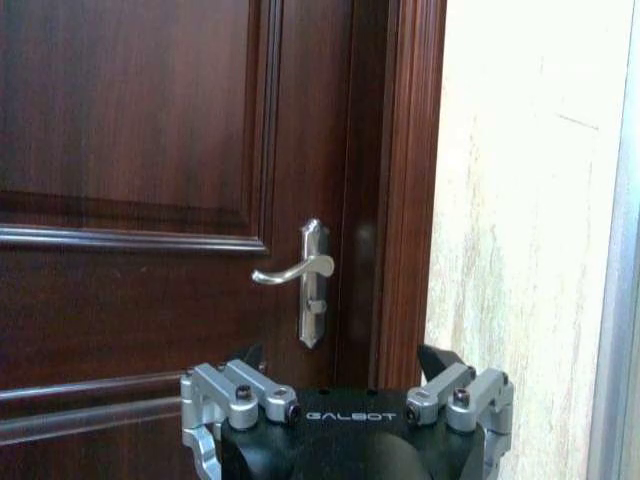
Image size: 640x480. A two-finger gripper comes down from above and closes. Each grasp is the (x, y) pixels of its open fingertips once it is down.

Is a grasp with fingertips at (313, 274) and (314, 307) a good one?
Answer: No

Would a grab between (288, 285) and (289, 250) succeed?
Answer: Yes

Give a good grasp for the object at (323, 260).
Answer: [[288, 251], [289, 285]]

